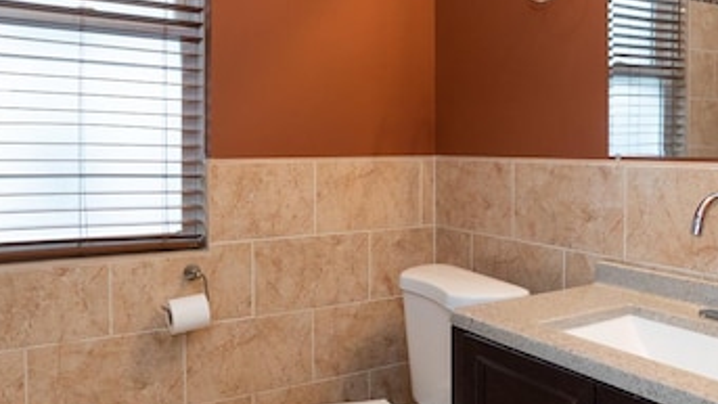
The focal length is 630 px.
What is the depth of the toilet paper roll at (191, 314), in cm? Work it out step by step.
Edges: (166, 318), (210, 308)
Real size ≈ 13.0 cm
Size in the image = √((210 − 166)² + (318 − 308)²) = 45 px
Depth = focal length × real size ÷ size in the image = 630 × 13.0 ÷ 45 = 182.0 cm
